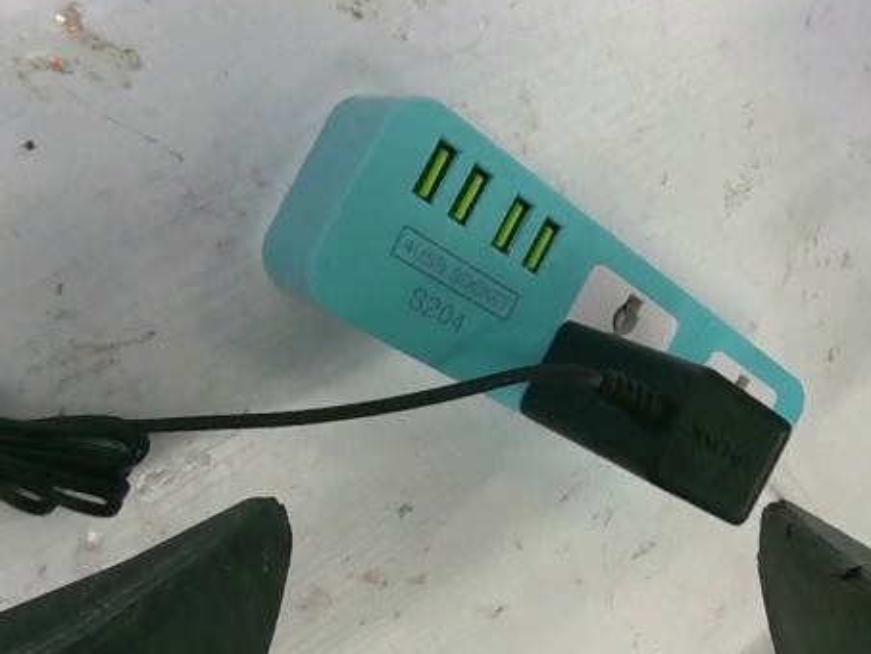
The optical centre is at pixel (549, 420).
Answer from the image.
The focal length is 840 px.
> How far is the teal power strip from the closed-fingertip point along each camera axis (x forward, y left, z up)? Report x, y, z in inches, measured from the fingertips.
1.0, 0.8, 2.2
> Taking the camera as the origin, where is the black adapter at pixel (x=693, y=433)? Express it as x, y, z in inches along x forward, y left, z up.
6.6, -1.1, -0.1
